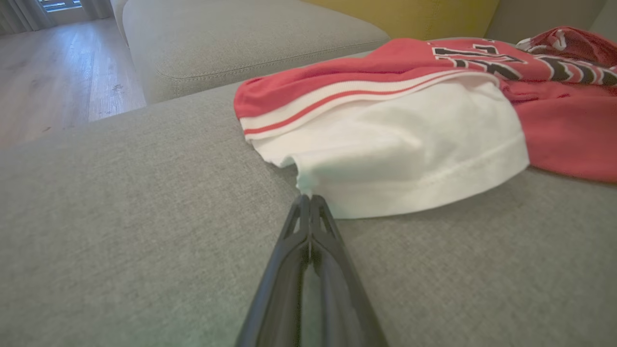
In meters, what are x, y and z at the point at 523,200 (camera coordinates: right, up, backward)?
(0.113, -0.009, -0.119)

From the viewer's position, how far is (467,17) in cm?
56.4

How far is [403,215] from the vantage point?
112mm

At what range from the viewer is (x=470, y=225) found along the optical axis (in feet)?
0.354

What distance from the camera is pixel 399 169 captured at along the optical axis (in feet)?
0.356

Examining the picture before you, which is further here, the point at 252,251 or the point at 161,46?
the point at 161,46

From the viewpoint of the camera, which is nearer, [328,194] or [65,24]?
[328,194]

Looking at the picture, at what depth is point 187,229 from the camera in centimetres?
10.5

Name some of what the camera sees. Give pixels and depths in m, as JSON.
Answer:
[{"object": "pale wood floor", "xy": [47, 73], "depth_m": 1.264}]

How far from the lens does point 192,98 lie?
210 mm

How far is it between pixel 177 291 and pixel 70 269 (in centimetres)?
4.9

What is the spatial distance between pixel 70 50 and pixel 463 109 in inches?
95.83

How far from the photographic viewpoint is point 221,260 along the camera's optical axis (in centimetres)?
9.5

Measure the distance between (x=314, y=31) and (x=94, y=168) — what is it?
47.8cm

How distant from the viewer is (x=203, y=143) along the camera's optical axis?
15.2 centimetres

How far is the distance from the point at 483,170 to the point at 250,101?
0.133 meters

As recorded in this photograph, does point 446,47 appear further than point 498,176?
Yes

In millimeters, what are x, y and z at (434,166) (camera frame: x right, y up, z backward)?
(59, 8, -110)
